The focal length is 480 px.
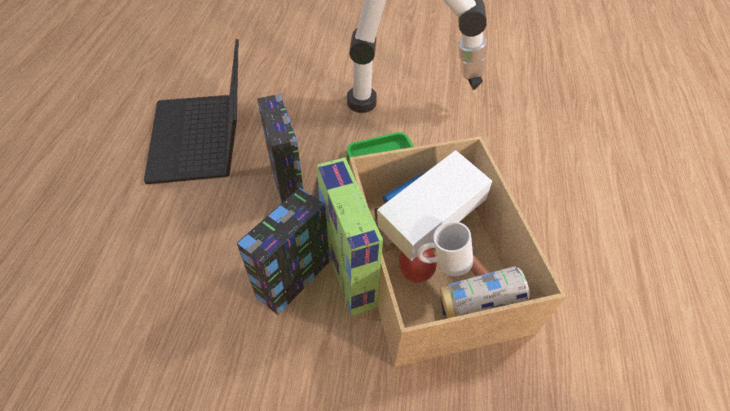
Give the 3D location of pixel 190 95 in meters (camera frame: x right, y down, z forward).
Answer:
(-0.504, -0.319, 1.385)

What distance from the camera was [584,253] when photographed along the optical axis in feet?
3.58

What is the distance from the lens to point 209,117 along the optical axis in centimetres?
131.3

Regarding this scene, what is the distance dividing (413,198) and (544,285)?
0.30 m

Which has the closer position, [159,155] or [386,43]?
[159,155]

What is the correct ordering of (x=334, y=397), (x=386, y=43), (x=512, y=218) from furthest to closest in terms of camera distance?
1. (x=386, y=43)
2. (x=512, y=218)
3. (x=334, y=397)

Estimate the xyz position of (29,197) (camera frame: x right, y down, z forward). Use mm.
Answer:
(-804, -19, 1151)

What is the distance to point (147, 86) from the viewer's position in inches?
55.29

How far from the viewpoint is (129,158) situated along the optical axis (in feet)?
4.05

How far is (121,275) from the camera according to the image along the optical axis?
40.64 inches

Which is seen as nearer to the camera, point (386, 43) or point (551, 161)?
point (551, 161)

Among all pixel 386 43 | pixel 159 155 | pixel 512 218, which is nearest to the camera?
pixel 512 218

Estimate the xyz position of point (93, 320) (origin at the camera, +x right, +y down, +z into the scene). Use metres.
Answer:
(-0.549, 0.233, 0.969)

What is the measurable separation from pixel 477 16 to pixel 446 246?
0.54 meters

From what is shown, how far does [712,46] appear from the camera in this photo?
5.210 feet

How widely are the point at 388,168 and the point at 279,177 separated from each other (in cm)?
24.1

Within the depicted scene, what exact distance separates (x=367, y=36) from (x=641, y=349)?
91.4 centimetres

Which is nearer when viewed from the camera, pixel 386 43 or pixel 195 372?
pixel 195 372

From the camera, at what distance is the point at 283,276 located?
90.9 centimetres

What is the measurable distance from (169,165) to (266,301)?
477mm

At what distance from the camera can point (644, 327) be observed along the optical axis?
987mm

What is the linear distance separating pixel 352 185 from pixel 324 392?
390mm

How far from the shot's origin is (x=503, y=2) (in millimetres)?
1722
